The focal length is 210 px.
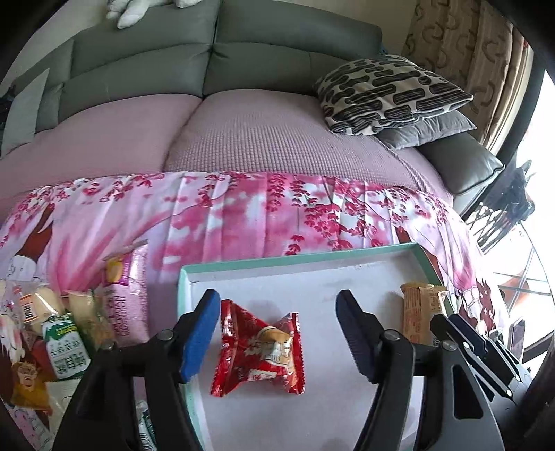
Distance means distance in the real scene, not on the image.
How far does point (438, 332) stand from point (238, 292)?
0.190 m

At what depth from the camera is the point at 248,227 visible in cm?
24.3

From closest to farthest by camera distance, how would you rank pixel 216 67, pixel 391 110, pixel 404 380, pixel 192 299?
1. pixel 404 380
2. pixel 192 299
3. pixel 391 110
4. pixel 216 67

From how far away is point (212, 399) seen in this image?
0.435 feet

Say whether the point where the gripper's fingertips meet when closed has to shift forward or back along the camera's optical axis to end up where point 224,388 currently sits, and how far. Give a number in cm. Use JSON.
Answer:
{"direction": "back", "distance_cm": 2.2}

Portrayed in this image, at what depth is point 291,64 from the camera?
2.002ft

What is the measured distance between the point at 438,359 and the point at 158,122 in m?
0.637

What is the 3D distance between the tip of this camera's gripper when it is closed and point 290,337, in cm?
3.4

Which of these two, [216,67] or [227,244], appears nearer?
[227,244]

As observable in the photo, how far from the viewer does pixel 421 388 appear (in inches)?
5.86

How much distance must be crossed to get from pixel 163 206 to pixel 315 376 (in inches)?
10.15

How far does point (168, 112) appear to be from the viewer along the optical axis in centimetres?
48.5

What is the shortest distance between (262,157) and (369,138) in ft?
0.981

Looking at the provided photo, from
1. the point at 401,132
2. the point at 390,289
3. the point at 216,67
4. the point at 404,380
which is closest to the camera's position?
the point at 404,380

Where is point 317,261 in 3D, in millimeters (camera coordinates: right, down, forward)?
(41, 23, 214)

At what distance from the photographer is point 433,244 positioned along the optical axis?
11.57 inches

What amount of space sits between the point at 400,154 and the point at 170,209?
1.770 feet

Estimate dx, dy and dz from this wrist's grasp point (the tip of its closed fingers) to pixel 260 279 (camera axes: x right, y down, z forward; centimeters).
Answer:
(-1.6, 0.6, 7.8)

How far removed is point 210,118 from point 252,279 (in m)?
0.427

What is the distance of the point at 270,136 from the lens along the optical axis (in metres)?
0.389

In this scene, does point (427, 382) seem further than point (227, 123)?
No

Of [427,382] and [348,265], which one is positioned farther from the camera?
[348,265]

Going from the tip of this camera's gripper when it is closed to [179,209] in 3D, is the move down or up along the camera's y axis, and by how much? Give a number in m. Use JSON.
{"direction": "up", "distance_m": 0.072}

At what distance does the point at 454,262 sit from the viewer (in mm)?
275

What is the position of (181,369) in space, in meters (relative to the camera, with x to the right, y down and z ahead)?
(-0.034, 0.047, 0.061)

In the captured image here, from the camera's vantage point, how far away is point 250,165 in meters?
0.334

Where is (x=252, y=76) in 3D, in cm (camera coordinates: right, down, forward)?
(-8.9, -60.3, 62.3)
